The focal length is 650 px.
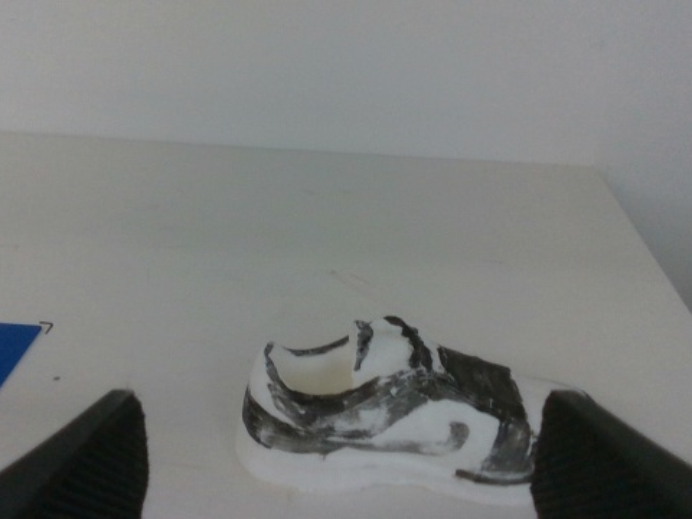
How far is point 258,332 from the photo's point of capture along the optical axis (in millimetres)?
391

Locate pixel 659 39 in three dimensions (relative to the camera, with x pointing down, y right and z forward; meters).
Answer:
(-0.187, 0.265, 0.577)

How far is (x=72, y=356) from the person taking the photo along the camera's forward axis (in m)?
0.362

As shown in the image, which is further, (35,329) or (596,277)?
(596,277)

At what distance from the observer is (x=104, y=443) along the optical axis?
0.309 ft

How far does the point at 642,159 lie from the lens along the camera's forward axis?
24.73 inches

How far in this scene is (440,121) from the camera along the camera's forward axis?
617 millimetres

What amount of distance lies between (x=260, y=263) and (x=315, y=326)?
84 millimetres

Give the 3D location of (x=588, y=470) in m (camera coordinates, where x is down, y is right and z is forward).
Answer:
(0.031, 0.036, 0.100)

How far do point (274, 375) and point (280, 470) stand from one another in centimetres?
4.3

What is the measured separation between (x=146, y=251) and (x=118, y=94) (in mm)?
218

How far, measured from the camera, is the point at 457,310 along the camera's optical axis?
423 millimetres

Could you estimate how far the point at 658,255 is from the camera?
0.673 meters

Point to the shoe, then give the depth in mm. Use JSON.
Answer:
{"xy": [389, 404], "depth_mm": 262}

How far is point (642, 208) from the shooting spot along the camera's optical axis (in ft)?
2.136

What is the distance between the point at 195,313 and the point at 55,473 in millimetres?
326

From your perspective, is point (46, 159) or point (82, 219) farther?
point (46, 159)

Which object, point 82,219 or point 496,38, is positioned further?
point 496,38
